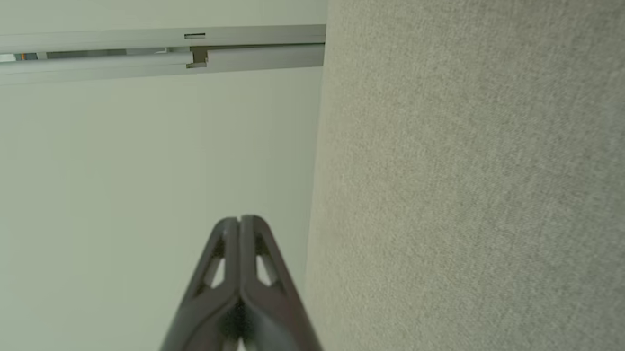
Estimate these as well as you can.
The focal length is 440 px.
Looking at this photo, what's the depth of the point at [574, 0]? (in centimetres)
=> approximately 16.7 centimetres
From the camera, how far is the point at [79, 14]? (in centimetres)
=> approximately 66.5 centimetres
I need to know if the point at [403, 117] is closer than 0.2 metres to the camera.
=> no
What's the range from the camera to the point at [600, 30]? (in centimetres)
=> approximately 15.9 centimetres
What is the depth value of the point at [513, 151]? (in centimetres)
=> approximately 19.7 centimetres
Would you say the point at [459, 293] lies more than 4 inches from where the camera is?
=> yes
